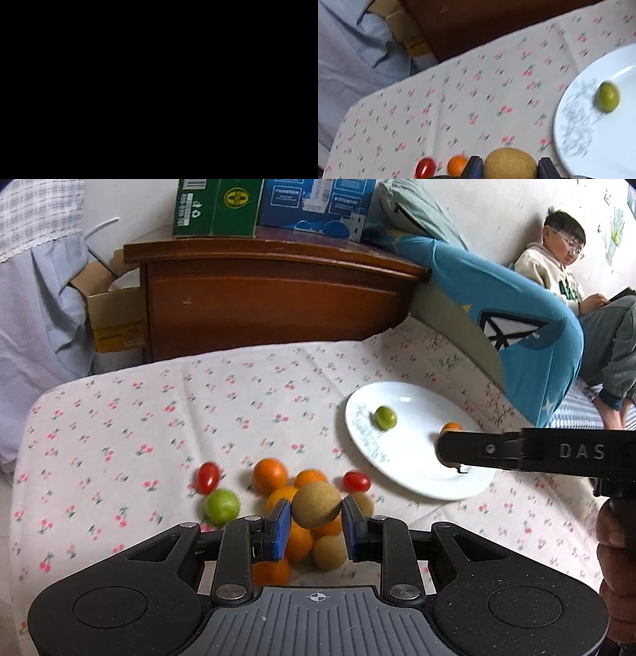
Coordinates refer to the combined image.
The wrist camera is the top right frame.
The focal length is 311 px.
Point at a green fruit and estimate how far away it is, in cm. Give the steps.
Pixel: (607, 97)
Opposite edges: (599, 111), (615, 84)
Span in pixels = √((615 - 599)² + (111 - 84)²) = 31 px
Real span ≈ 3.0 cm
Distance from the camera = focal length · real span / span in pixels = 311 · 3.0 / 31 = 30.1 cm
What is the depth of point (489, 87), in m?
0.403
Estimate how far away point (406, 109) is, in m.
0.448
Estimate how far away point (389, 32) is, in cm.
69.6
